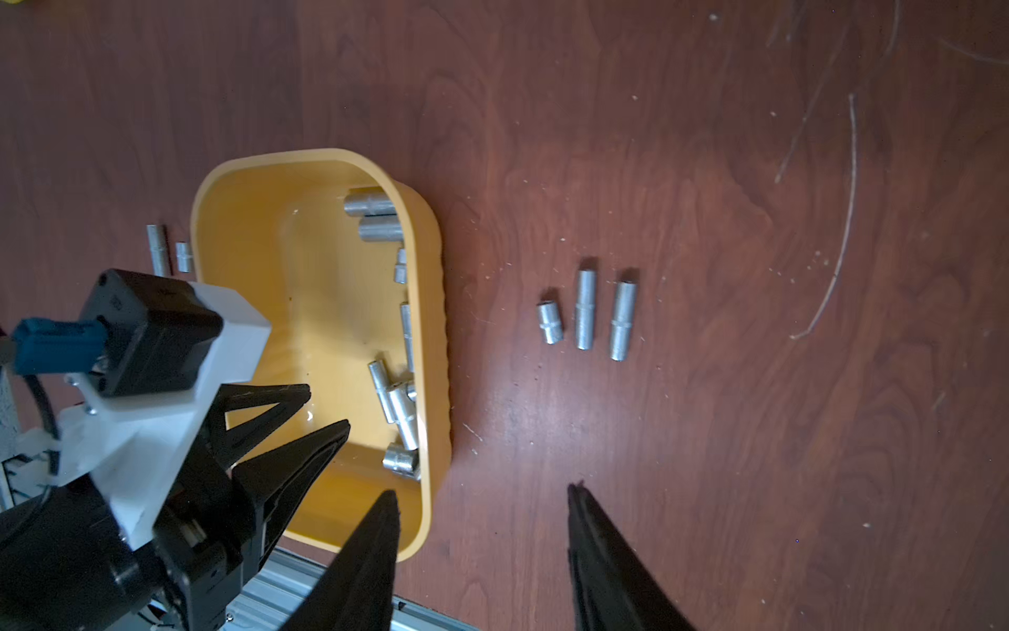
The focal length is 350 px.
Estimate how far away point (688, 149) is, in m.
0.194
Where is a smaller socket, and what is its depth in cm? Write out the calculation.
Location: (548, 312)
Endpoints: (546, 301), (554, 344)
Apparent size = √((554 − 546)² + (344 − 301)²) = 44 px
True size ≈ 2.6 cm
Depth = focal length × true size / apparent size = 350 × 2.6 / 44 = 20.7 cm
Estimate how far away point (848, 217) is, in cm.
17.9
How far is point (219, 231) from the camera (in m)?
0.244
